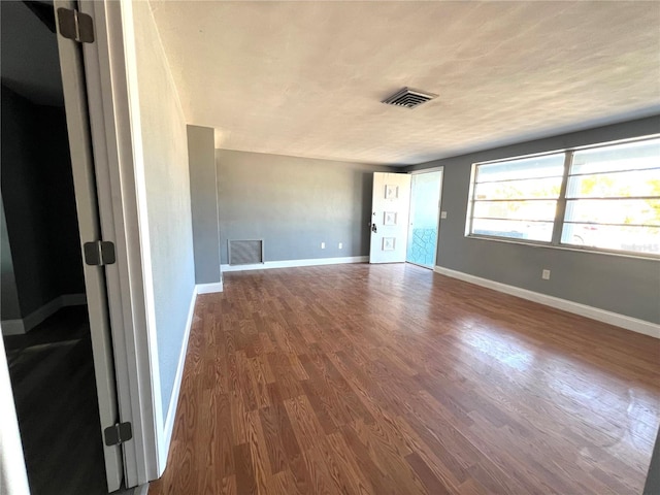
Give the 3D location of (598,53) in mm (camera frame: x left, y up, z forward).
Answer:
(-1707, 1235, 1680)

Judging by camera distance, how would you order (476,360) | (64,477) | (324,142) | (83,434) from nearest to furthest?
(64,477)
(83,434)
(476,360)
(324,142)

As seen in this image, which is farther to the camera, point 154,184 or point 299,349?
point 299,349

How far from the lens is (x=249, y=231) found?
5.15m

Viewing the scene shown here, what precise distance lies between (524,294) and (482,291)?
21.2 inches

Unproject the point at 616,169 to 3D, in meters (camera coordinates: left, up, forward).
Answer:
(-3.29, 0.90, 3.04)

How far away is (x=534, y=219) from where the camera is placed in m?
3.82

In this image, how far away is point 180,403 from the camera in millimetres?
1661

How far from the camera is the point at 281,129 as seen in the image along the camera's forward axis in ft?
11.3

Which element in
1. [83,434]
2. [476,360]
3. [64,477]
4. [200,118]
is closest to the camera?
[64,477]

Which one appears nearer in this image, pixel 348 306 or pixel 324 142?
pixel 348 306

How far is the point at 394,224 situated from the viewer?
6043 mm

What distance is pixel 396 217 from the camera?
6035 millimetres

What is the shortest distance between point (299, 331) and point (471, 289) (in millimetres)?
3059

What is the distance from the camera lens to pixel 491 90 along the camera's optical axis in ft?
7.28

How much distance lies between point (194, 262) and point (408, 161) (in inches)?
179

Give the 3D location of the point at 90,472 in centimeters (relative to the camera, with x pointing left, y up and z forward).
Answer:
(109, -103, 120)

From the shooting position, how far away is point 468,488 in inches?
47.3

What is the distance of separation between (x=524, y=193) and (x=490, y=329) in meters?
2.35

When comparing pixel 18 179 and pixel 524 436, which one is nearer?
pixel 524 436

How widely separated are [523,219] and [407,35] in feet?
11.6

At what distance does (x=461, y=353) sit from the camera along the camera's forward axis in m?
2.34

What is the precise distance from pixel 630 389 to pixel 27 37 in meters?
4.80
